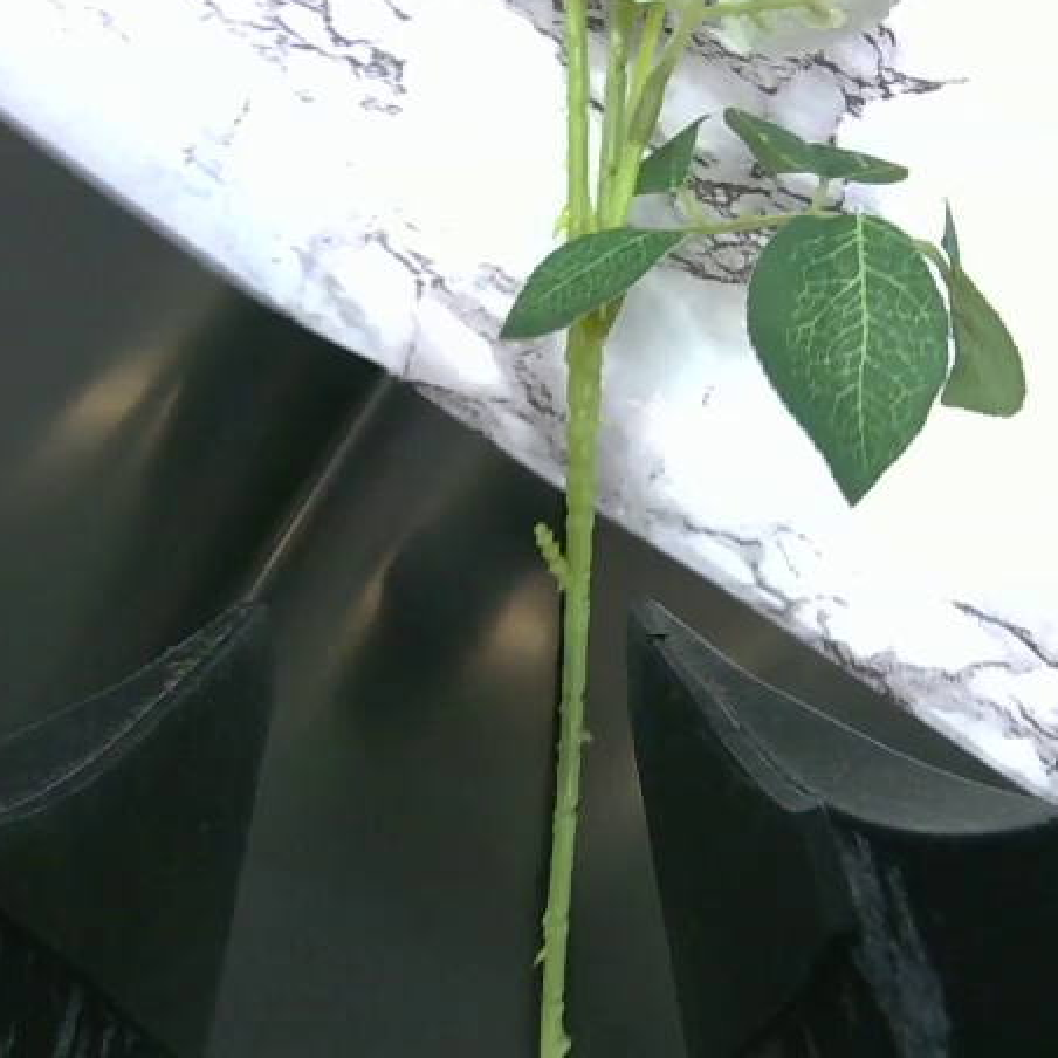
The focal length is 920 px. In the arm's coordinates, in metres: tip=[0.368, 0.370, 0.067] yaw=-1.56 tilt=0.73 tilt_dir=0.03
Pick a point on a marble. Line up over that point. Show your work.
Marble: pixel (328, 111)
Where the gripper would land: (459, 566)
Gap right in the picture ≈ -0.024 m
Gap up in the picture ≈ 0.091 m
Picture right, in the arm's axes = (cos(yaw), sin(yaw)) = (cos(-1.56), sin(-1.56)) = (0.011, -1.000)
Picture up, in the arm's axes = (-sin(yaw), cos(yaw)) = (1.000, 0.011)
Move = gap right × picture right + gap up × picture up = -0.024 × (0.011, -1.000) + 0.091 × (1.000, 0.011) = (0.091, 0.025) m
New position = tip + move = (0.368, 0.370) + (0.091, 0.025) = (0.459, 0.395) m
Length of the move = √(0.091² + 0.025²) = 0.094 m
Lined up already (within 0.02 m)? 0.094 ≥ 0.02, so no
